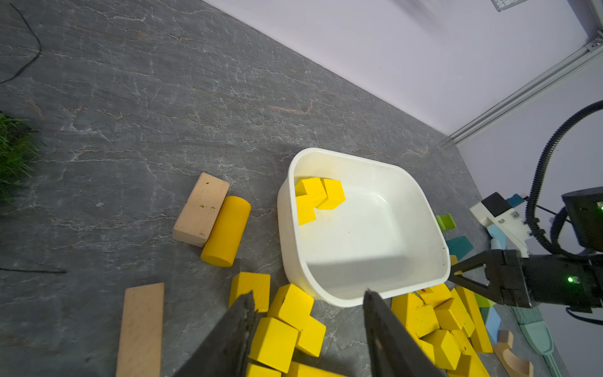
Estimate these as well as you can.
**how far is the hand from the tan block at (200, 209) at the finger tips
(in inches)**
5.6in

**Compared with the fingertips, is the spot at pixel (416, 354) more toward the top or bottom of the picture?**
Bottom

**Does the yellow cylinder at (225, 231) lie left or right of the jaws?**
Left

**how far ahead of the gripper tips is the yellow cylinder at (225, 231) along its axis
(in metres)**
0.099m

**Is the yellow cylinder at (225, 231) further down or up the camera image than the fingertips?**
Up

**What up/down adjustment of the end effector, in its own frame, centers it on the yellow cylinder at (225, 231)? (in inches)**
Down: 1.5in

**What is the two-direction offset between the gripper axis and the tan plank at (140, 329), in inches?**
Left: 4.7in / down: 2.7in

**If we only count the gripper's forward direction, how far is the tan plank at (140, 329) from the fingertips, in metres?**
0.031m

